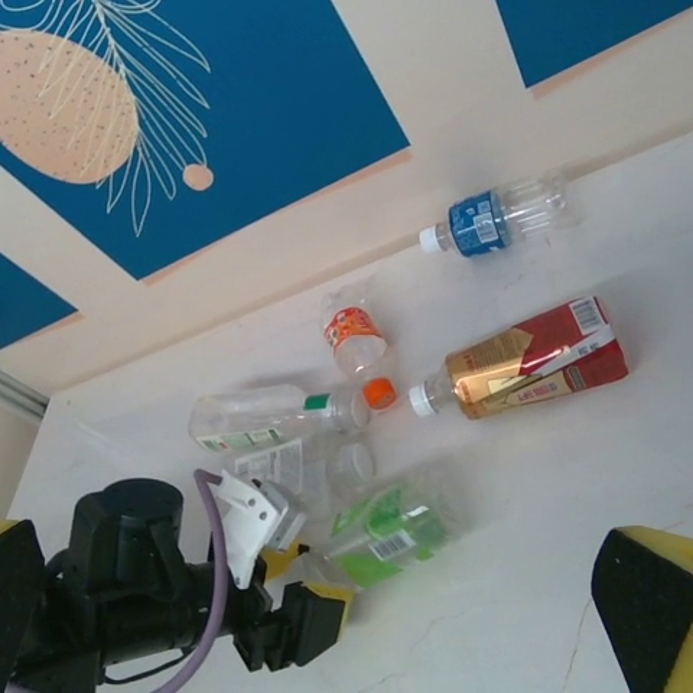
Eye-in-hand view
**Question:** Is the orange cap located at (380,396)'s pixel column index in the image lower than the blue-labelled bottle located at (487,223)'s?
A. yes
B. no
**Answer:** A. yes

**Question:** After rotating the picture half a turn, is the orange cap located at (380,396) on the left or right of the blue-labelled bottle located at (487,223)?
A. right
B. left
**Answer:** A. right

